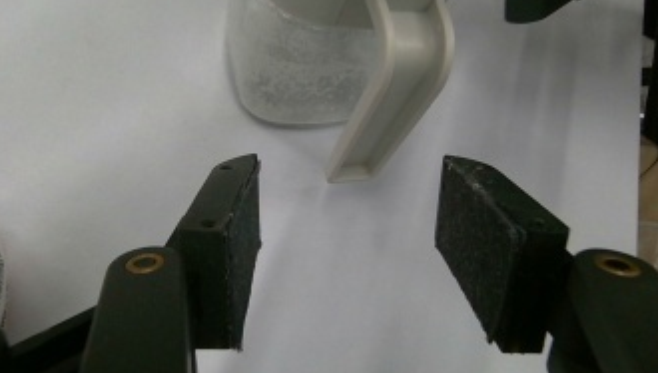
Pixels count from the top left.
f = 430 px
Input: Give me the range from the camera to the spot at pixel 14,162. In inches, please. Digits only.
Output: 6.3
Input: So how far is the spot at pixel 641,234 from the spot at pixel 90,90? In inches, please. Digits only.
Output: 11.5
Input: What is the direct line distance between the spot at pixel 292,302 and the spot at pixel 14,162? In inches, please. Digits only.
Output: 4.7
